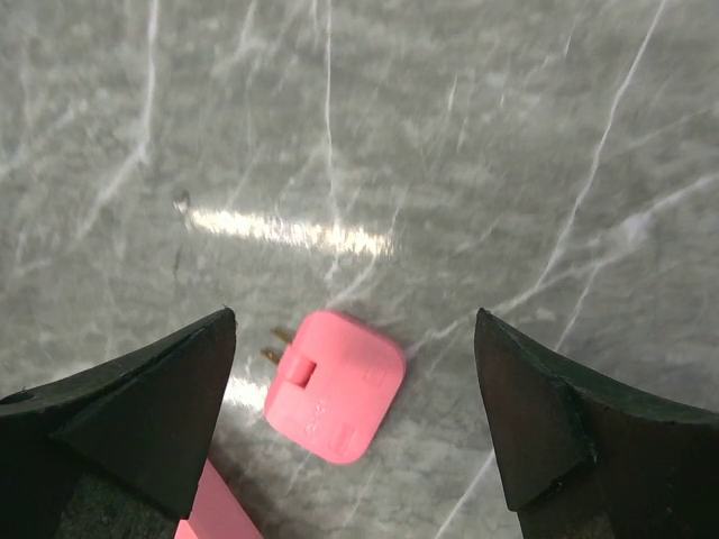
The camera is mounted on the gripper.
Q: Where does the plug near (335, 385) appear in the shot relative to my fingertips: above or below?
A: The plug near (335, 385) appears below the fingertips in the shot.
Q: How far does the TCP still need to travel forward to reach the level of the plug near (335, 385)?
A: Roughly 1.1 centimetres.
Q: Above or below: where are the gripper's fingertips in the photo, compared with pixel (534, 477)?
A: The gripper's fingertips appear above pixel (534, 477) in the photo.
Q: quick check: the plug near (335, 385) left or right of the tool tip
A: Looks like left.
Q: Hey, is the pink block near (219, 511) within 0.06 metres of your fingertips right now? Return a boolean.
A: False
